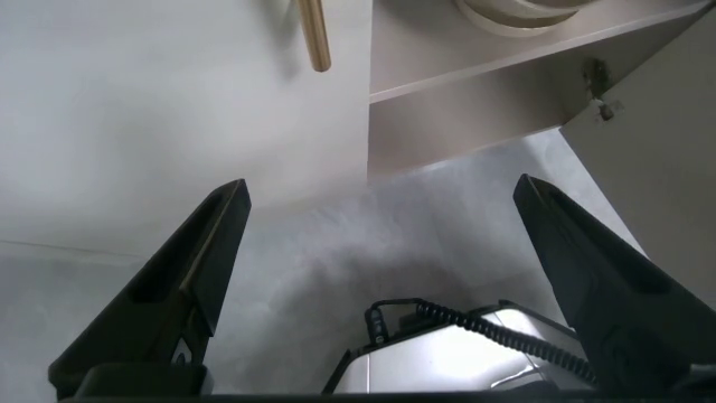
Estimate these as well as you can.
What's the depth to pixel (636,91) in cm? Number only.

51.0

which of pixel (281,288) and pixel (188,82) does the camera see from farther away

pixel (281,288)

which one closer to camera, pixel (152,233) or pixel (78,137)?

pixel (78,137)

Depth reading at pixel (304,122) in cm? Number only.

33.8

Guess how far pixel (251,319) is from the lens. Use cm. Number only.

70.8

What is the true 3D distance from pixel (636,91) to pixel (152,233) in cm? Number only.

71.2

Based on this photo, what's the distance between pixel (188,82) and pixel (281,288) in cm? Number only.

54.5

